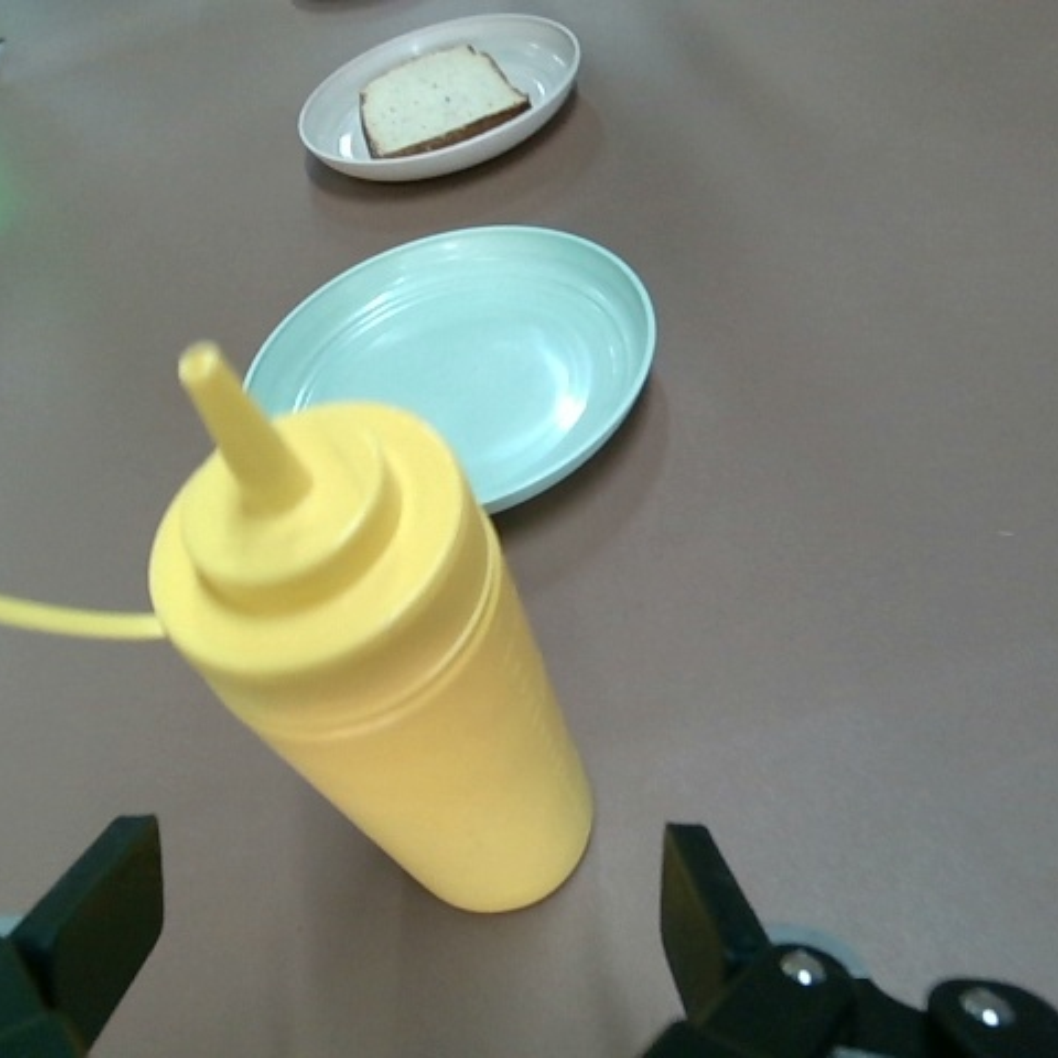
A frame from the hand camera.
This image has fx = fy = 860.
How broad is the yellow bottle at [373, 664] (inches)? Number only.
2.3

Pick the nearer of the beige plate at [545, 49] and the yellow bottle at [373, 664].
yellow bottle

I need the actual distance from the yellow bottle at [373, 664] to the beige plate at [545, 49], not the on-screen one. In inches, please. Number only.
22.8

